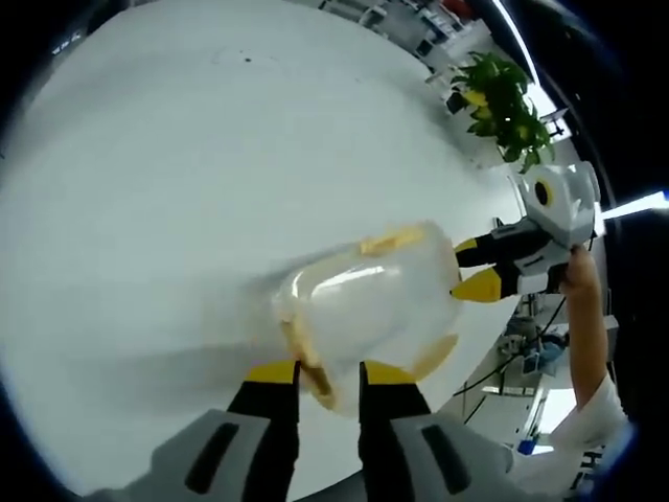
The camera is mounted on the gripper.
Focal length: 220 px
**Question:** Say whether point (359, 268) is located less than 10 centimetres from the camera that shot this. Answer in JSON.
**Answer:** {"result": false}

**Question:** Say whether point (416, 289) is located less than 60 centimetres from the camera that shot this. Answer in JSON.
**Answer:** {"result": true}

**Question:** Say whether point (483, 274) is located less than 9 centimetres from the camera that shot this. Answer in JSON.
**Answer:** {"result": false}

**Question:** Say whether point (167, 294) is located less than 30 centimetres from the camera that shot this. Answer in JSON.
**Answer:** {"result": true}

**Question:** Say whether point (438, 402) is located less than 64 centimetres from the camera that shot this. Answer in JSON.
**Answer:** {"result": true}

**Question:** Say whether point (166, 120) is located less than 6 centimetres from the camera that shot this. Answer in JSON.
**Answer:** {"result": false}

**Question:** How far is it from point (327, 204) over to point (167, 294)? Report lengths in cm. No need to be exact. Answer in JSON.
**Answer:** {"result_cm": 18}

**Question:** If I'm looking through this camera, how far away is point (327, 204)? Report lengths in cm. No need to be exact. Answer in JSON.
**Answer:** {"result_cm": 23}

